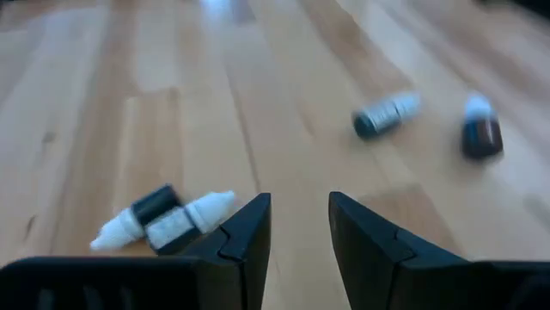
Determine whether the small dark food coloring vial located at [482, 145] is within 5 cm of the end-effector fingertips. no
